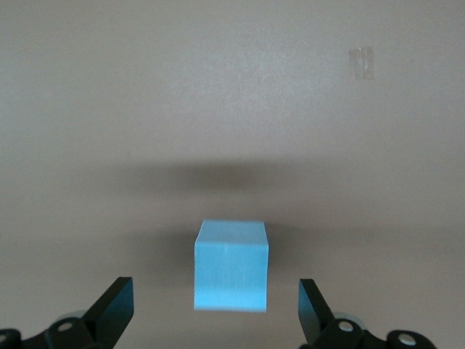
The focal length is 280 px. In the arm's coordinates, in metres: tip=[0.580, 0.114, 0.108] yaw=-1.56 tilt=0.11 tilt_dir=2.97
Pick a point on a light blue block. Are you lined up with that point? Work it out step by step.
Light blue block: pixel (231, 265)
Spot straight below the gripper: (223, 237)
Error right in the image ≈ 0.006 m
Error up in the image ≈ -0.021 m
Image right, in the arm's axes = (cos(yaw), sin(yaw)) = (cos(-1.56), sin(-1.56)) = (0.011, -1.000)
Image up, in the arm's axes = (-sin(yaw), cos(yaw)) = (1.000, 0.011)
Move = error right · image right + error up · image up = 0.006 · (0.011, -1.000) + (-0.021) · (1.000, 0.011) = (-0.021, -0.006) m
Goal = tip + move = (0.580, 0.114) + (-0.021, -0.006) = (0.559, 0.108) m
Distance to move = √((-0.021)² + (-0.006)²) = 0.022 m
Lined up (within 0.02 m)? 0.022 ≥ 0.02, so no
